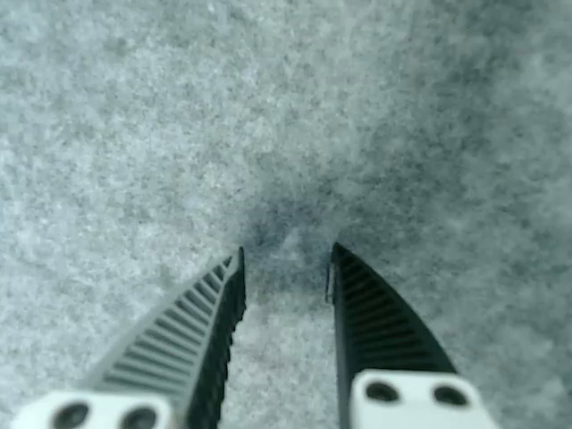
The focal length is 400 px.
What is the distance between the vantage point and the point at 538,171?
0.113m

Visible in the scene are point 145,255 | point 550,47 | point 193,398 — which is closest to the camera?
point 193,398

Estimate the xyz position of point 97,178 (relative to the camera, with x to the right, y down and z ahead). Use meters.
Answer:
(-0.057, -0.012, 0.123)

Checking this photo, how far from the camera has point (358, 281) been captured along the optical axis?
0.108 m

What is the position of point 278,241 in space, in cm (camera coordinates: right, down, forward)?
(-0.2, 0.8, 12.4)

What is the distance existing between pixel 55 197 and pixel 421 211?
11.1cm

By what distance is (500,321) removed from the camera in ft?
0.407

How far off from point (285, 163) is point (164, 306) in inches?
2.03

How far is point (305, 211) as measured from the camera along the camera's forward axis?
0.397ft

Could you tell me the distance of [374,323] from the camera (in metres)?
0.095

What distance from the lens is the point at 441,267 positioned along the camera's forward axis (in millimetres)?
122

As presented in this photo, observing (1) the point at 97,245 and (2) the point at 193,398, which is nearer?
(2) the point at 193,398

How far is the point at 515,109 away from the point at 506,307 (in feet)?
0.191

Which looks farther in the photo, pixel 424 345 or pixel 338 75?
pixel 338 75

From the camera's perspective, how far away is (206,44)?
0.112m

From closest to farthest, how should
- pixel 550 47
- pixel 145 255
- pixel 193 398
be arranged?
pixel 193 398 → pixel 550 47 → pixel 145 255

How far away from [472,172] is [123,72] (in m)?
0.103

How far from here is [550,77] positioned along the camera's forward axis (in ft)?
0.351

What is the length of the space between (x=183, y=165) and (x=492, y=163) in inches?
3.49

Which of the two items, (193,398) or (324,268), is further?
(324,268)

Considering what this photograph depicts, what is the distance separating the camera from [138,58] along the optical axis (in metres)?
0.114

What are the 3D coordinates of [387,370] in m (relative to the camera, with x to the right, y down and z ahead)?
(0.021, 0.031, 0.082)

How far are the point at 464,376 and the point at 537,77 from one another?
0.299 feet
